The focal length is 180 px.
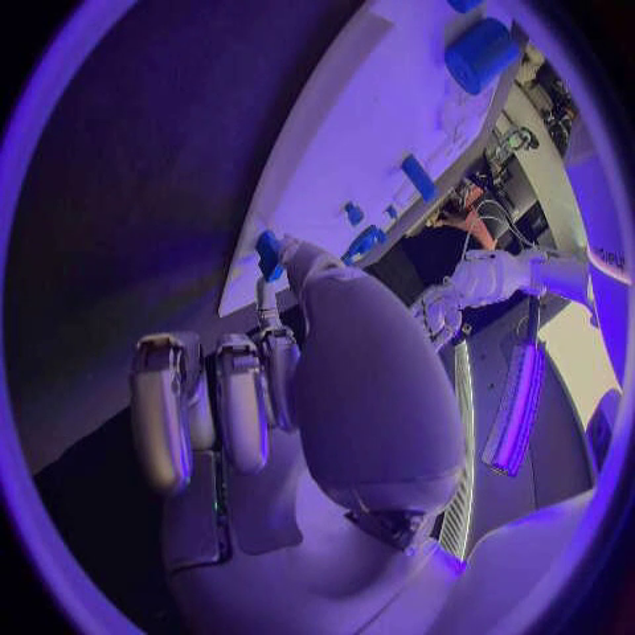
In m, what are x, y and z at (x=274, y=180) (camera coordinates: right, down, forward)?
(-0.020, -0.057, 0.081)

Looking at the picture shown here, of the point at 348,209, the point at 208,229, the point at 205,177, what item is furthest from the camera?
the point at 348,209

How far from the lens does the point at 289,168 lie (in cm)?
7.6

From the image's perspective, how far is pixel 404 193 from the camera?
0.724 ft

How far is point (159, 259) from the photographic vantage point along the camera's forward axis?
0.08 m

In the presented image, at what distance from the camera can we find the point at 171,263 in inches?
3.36

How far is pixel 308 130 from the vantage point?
0.06 metres

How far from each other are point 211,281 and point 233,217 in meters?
0.05

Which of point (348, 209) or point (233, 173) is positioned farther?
point (348, 209)

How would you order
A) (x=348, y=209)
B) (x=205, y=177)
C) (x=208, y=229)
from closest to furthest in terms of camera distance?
(x=205, y=177)
(x=208, y=229)
(x=348, y=209)

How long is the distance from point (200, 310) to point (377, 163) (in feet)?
0.60

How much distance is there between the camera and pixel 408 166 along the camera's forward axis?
12.5cm

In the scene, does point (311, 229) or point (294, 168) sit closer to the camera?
point (294, 168)

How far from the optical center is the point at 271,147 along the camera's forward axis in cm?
7.3

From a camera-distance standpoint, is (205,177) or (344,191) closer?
(205,177)

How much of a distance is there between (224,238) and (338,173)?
3.13 inches

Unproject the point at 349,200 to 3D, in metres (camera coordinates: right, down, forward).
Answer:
(0.032, -0.080, 0.138)

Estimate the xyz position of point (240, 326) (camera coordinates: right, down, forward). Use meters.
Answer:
(-0.117, 0.011, 0.276)

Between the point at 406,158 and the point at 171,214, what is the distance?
0.18m

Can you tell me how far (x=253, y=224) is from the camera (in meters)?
0.10

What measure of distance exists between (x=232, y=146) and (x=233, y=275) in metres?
0.09

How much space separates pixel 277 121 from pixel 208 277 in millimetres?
100

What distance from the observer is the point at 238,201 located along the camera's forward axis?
0.09 m
